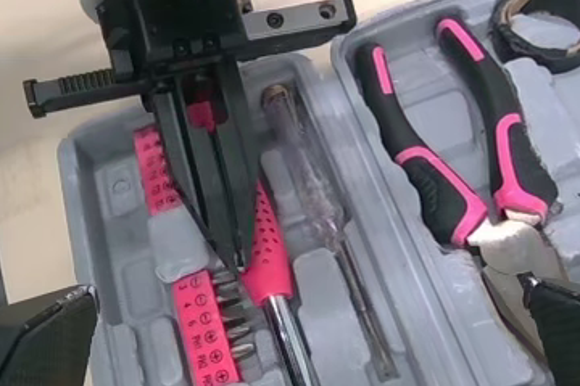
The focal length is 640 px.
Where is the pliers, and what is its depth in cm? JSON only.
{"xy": [508, 240], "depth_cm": 23.3}
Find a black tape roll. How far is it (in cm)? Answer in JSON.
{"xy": [564, 0], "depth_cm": 28.0}
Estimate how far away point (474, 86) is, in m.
0.27
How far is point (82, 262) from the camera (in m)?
0.26
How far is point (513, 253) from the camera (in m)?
0.23
